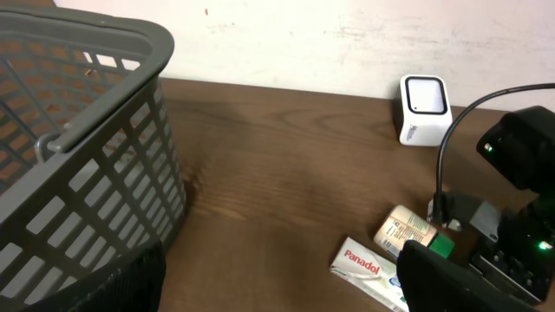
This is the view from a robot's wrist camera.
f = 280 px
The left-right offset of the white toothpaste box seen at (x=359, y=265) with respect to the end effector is eleven centimetres right.
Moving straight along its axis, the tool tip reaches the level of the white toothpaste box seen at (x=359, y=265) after twenty centimetres.
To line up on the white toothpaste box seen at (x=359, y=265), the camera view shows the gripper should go down.
